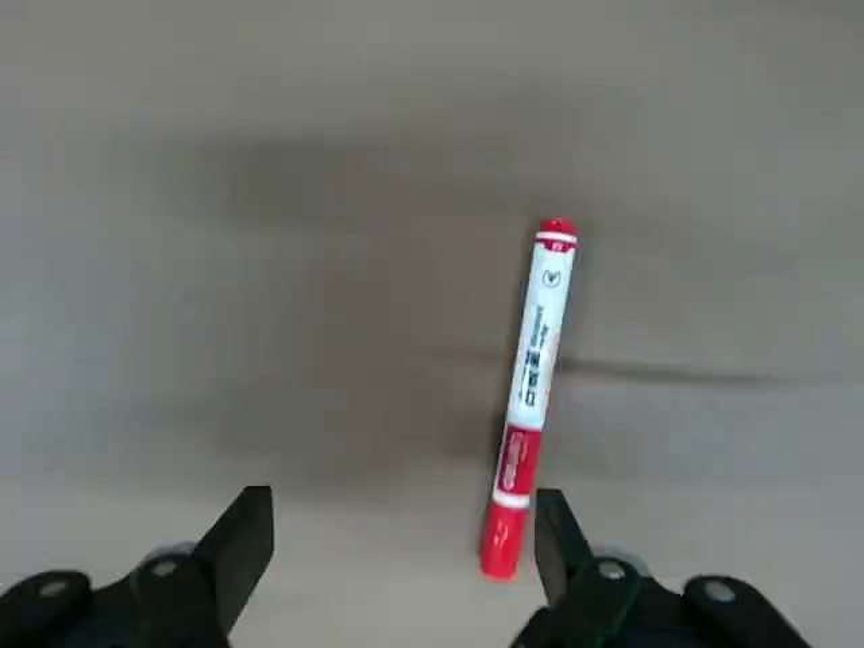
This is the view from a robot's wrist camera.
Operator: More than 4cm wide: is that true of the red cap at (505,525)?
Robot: Nope.
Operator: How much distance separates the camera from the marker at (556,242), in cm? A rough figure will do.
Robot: Maybe 19cm.
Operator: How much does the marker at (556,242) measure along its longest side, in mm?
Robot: Around 143mm, longest side.
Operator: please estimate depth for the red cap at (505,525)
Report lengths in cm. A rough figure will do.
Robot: 20cm, roughly.
